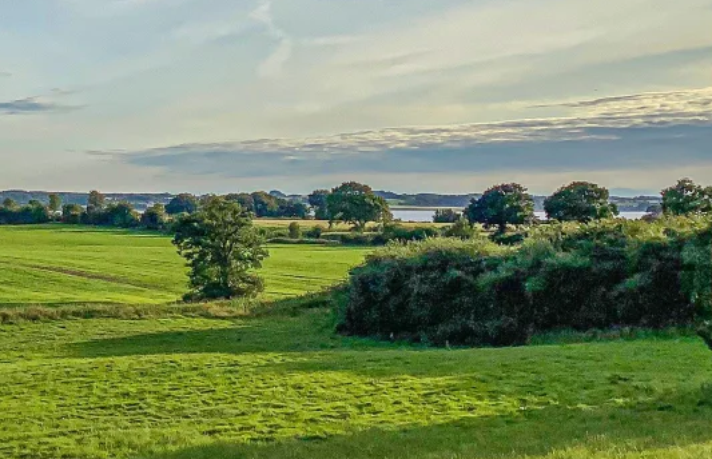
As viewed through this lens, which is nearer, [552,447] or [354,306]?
[552,447]

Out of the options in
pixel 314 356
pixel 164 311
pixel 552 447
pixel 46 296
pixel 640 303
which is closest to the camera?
pixel 552 447

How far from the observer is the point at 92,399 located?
2590 cm

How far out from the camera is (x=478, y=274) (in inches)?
1892

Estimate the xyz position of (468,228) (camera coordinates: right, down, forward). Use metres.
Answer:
(9.73, 0.00, 76.05)

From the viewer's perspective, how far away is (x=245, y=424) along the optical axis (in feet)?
73.9

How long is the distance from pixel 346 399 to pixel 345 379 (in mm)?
3569

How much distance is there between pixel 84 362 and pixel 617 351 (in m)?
20.6

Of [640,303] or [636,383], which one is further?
[640,303]

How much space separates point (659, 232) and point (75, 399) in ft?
103

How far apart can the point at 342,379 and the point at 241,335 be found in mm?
18434

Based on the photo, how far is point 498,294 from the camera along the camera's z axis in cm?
4701

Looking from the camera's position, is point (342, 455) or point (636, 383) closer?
point (342, 455)

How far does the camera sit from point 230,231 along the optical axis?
235ft

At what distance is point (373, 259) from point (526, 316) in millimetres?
9967

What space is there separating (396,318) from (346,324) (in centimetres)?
304

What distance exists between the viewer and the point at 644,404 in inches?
924

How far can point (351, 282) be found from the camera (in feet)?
168

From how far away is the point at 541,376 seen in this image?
92.1 feet

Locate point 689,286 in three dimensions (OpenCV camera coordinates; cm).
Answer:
(1604, 277, 4229)

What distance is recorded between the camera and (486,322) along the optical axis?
153ft

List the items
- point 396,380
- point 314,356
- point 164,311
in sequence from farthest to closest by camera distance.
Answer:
point 164,311 > point 314,356 > point 396,380

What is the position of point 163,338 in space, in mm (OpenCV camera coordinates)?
(-10358, 5866, 45991)
